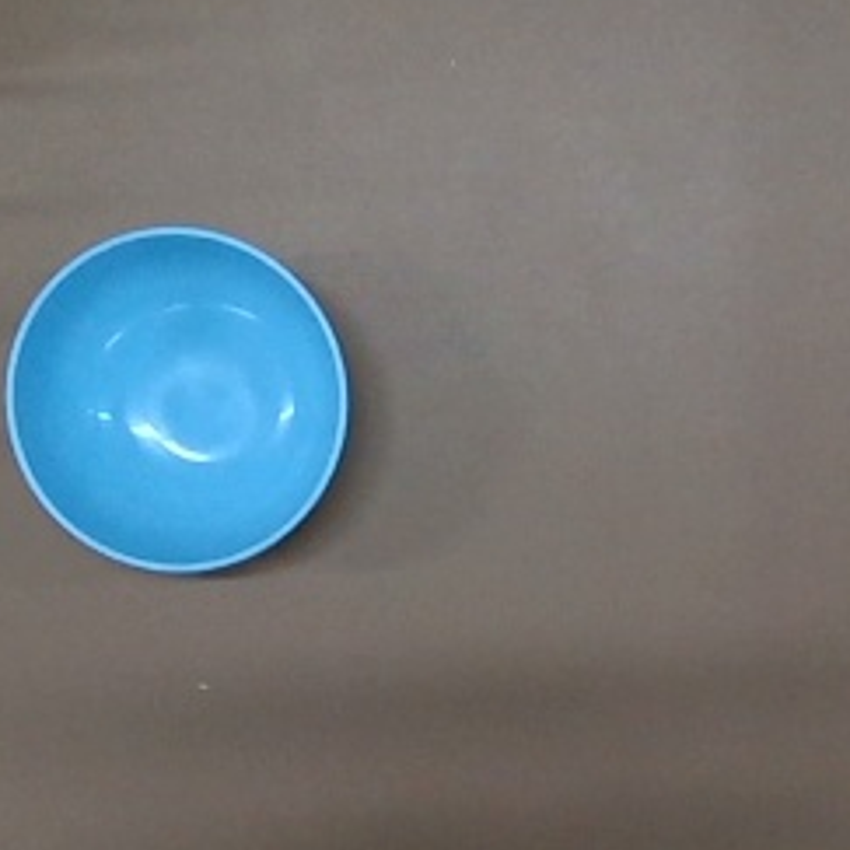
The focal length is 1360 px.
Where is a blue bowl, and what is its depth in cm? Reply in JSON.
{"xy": [176, 369], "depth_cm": 56.4}
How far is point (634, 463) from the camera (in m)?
0.576
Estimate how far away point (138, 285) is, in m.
0.545
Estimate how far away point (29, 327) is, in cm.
52.9
